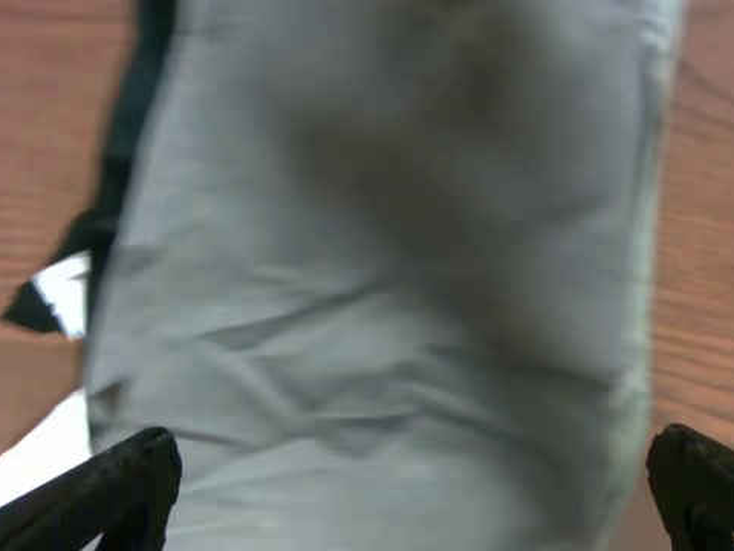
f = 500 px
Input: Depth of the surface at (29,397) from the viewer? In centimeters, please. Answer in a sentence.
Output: The estimated depth of the surface at (29,397) from the camera is 30.9 centimeters.
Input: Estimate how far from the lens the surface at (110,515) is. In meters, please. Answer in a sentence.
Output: The z-distance from the camera to the surface at (110,515) is 0.079 meters.
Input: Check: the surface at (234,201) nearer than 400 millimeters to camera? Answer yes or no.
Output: Yes.
